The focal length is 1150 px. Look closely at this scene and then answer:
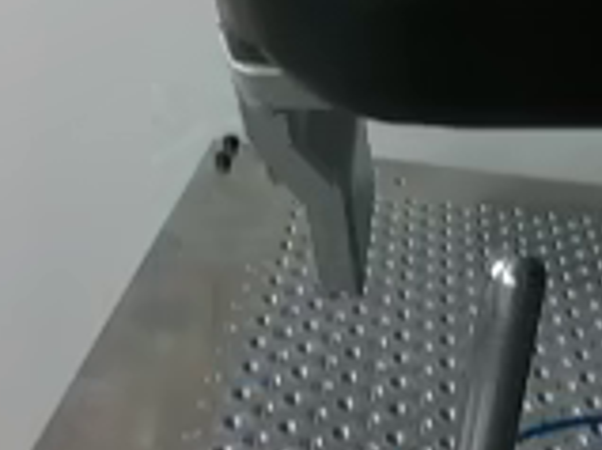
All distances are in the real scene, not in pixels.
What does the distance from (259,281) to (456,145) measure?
2.063 ft

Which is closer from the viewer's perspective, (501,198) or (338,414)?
(338,414)

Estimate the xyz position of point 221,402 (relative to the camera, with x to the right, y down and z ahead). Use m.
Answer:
(-0.029, 0.067, 0.443)

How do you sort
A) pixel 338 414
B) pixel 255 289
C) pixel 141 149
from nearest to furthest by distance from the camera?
pixel 338 414 → pixel 255 289 → pixel 141 149

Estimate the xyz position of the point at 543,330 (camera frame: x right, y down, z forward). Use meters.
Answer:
(0.110, 0.049, 0.516)

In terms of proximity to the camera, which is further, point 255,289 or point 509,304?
point 255,289

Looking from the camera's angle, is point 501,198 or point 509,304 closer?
point 509,304

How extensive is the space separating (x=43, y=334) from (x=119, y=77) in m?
0.310

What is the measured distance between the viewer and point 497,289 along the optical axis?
205mm

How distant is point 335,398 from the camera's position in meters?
0.450

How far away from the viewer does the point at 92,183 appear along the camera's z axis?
1.230 metres

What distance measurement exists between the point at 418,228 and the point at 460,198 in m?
0.054

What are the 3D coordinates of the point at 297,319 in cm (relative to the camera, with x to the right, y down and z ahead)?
(-0.1, 4.1, 50.7)

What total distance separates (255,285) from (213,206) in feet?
0.307

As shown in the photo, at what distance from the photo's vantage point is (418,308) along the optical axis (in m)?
0.527

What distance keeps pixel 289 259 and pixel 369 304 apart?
56 millimetres

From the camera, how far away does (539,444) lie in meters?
0.431

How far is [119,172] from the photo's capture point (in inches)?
48.09

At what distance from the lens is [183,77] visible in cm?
117.4

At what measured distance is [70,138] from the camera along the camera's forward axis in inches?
47.74

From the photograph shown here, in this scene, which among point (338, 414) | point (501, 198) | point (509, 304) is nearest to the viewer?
point (509, 304)

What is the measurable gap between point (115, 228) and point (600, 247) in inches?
28.90

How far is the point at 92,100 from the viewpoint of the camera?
1.194 meters
